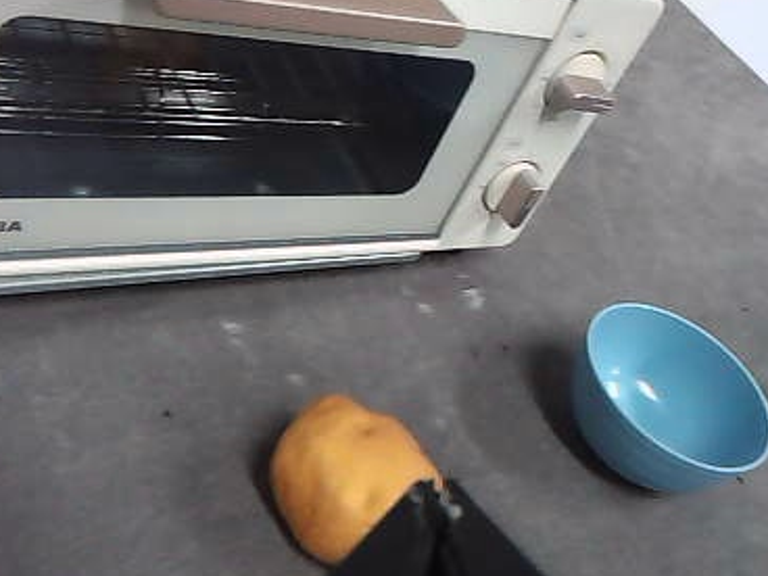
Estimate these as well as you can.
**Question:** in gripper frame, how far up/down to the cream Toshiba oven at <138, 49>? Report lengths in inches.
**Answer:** Up by 1.6 in.

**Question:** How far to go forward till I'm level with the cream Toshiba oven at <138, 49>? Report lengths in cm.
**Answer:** Roughly 27.9 cm.

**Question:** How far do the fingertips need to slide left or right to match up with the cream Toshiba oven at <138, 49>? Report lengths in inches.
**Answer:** Left by 4.6 in.

